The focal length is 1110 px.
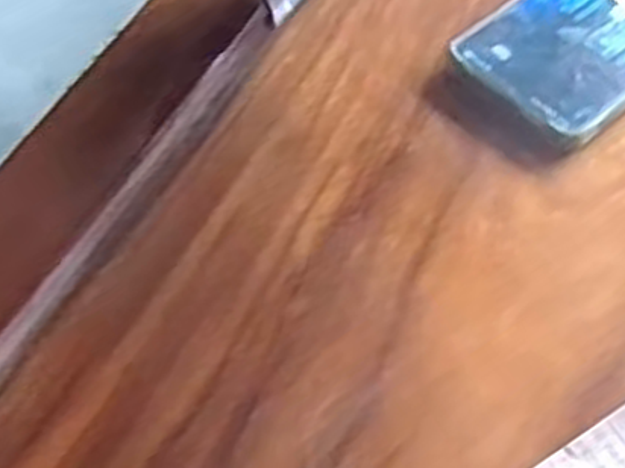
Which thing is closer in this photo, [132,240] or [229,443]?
[229,443]

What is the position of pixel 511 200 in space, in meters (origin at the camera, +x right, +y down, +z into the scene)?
(0.086, -0.014, 0.472)

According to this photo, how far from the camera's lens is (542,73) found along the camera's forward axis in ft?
1.651

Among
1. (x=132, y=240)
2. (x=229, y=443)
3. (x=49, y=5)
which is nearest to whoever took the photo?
(x=229, y=443)

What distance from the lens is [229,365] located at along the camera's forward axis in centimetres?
42.2

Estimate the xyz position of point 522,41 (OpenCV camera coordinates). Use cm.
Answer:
(9.8, -8.9, 51.5)

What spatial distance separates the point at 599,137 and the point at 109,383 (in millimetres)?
239

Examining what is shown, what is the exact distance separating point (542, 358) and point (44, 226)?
207 millimetres

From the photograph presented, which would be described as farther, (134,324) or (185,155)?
(185,155)

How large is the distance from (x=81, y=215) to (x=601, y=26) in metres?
0.255

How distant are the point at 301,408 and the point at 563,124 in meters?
0.177

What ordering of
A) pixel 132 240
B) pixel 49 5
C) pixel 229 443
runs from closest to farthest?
1. pixel 229 443
2. pixel 132 240
3. pixel 49 5

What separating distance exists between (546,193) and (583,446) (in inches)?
4.78

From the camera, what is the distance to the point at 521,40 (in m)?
0.515

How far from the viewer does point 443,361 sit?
422mm

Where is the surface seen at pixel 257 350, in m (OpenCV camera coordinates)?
(-0.021, 0.045, 0.426)

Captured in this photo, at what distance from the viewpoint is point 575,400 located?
416mm

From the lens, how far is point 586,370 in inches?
16.65

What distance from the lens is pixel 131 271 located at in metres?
0.449

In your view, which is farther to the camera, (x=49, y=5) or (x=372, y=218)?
(x=49, y=5)

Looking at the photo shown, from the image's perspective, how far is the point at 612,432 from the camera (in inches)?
15.97

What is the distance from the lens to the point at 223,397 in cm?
41.5

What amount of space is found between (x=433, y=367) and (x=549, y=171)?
11.5cm
